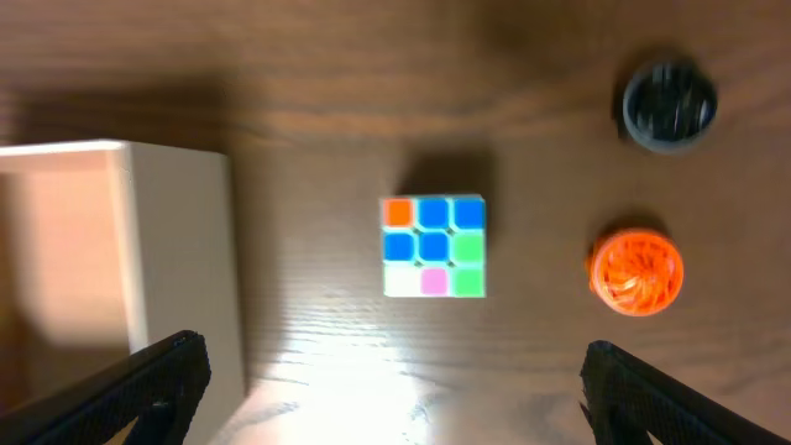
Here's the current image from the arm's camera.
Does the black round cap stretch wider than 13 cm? No
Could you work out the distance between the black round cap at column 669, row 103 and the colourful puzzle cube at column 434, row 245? 16.5 cm
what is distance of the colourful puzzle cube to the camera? 22.2 cm
